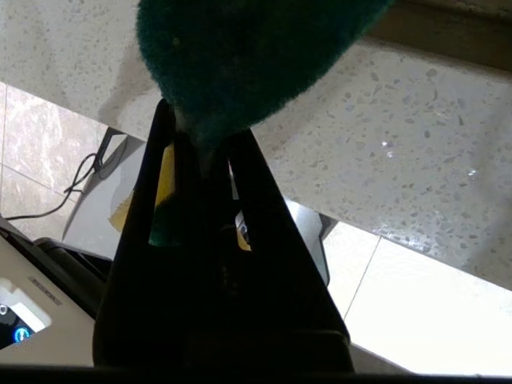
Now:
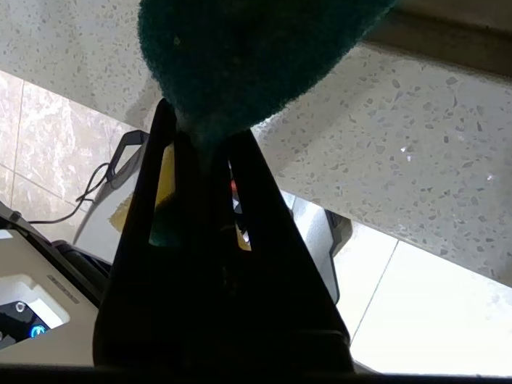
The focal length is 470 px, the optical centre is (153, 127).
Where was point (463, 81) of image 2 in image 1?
[444, 73]
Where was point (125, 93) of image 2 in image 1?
[97, 91]
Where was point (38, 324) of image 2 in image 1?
[21, 326]
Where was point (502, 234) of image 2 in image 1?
[486, 230]
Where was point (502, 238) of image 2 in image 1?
[486, 234]
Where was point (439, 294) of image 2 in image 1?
[427, 272]
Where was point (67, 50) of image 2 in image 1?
[35, 47]
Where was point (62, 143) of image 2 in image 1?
[48, 134]
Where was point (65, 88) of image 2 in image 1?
[35, 86]
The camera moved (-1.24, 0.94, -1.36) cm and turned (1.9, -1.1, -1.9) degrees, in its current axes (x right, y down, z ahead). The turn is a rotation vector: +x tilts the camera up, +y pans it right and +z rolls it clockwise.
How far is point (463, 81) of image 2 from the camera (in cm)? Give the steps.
Match in image 1: (444, 73)
Lens distortion: small
Without the rotation = (444, 73) rotated by (-1.9, 1.1, 1.9) degrees = (457, 98)
Shift in y = 98 - 81 = 17 px
Pixels from centre = 98 - 127 = -29 px
Depth = (focal length · move down - pixels from centre · move ahead) / shift = (470 · 0.94 - (-29) · (-1.36)) / 17 = (441.8 - 39.44) / 17 = 402.36 / 17 = 23.7 cm
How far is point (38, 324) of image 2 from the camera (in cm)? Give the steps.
Match in image 1: (21, 326)
Lens distortion: small
Without the rotation = (21, 326) rotated by (-1.9, 1.1, 1.9) degrees = (22, 339)
Shift in x = 22 - 38 = -16 px
Pixels from centre = 22 - 153 = -131 px
Depth = (focal length · move right - pixels from centre · move ahead) / shift = (470 · (-1.24) - (-131) · (-1.36)) / (-16) = (-582.8 - 178.16) / (-16) = -760.96 / (-16) = 47.6 cm
